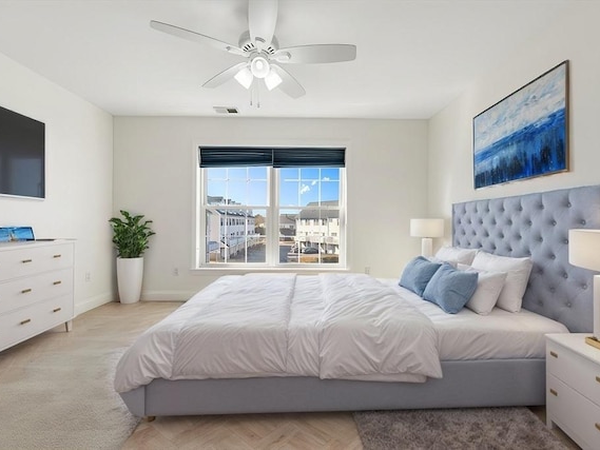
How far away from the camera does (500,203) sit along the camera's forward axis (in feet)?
8.45

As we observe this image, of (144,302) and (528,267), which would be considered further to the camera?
(144,302)

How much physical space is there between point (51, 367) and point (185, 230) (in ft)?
7.03

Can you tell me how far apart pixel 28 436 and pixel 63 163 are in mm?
2790

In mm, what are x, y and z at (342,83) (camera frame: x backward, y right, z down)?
(-3164, 433, -1443)

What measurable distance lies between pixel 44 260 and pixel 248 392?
2.33 m

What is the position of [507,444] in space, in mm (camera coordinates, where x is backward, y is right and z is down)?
(-1546, 1048, 1104)

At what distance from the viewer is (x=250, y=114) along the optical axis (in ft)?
13.5

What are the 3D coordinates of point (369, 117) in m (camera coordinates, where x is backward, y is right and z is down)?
(-4.19, 0.95, -1.46)

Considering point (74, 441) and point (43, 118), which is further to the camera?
point (43, 118)

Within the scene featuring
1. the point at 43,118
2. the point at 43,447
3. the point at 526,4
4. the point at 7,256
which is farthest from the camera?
the point at 43,118

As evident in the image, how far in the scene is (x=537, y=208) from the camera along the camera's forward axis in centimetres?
215

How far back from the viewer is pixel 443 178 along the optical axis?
3.78 metres

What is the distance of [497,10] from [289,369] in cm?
262

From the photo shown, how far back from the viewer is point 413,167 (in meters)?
4.27

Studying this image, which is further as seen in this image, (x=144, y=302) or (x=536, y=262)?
(x=144, y=302)

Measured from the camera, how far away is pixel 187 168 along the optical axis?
4.31 meters

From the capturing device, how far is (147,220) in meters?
4.29

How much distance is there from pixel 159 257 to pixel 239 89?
2.47 meters

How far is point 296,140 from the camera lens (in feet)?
14.0

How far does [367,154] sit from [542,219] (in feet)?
8.18

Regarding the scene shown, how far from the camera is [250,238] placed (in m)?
4.53

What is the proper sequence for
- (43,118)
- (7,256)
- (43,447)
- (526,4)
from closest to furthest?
1. (43,447)
2. (526,4)
3. (7,256)
4. (43,118)
